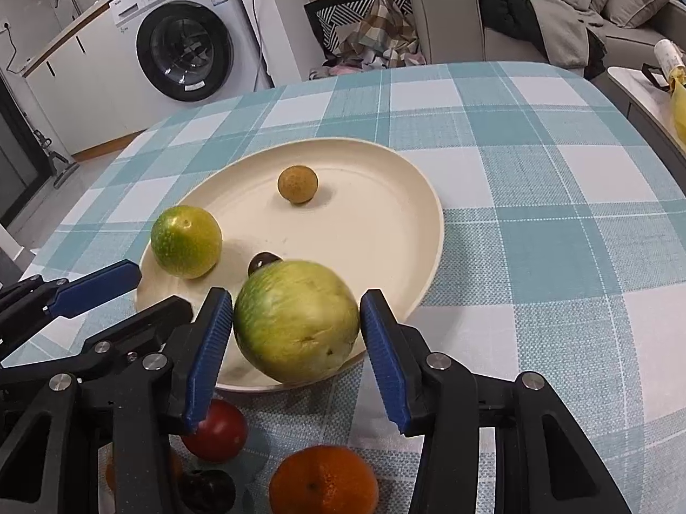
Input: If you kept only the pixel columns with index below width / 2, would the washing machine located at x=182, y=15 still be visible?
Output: Yes.
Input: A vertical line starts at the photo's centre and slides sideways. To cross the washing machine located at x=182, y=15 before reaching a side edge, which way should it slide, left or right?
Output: Left.
